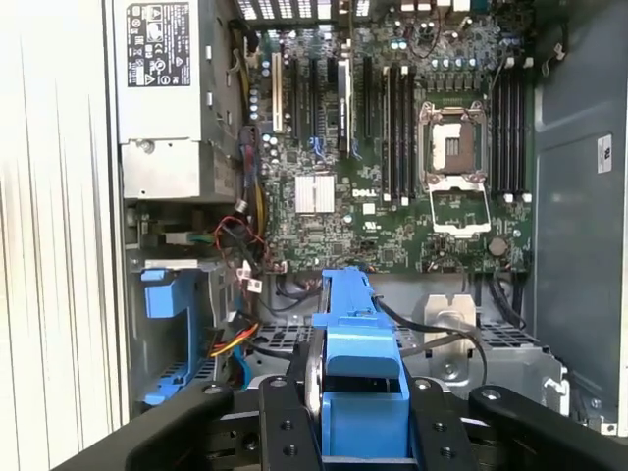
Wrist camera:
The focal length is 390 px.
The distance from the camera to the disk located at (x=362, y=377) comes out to eleven centimetres.
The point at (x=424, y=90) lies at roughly forty-four centimetres from the camera.
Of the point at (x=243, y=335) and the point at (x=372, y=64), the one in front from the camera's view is the point at (x=243, y=335).
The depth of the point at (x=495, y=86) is forty-four centimetres.
